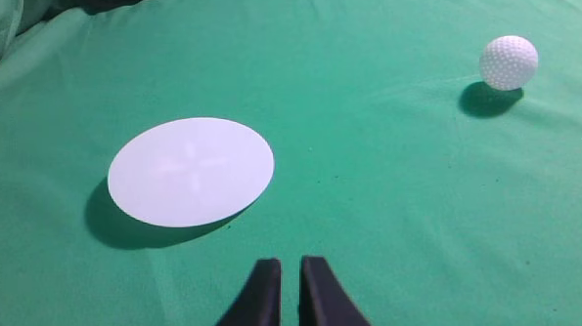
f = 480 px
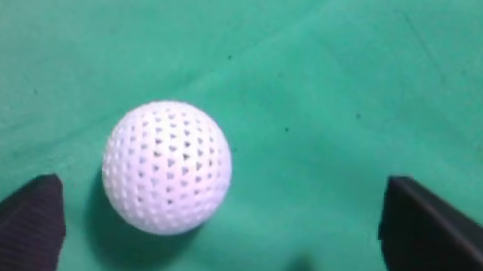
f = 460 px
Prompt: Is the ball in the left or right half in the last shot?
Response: Left

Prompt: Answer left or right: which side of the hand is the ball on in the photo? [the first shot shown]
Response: Right

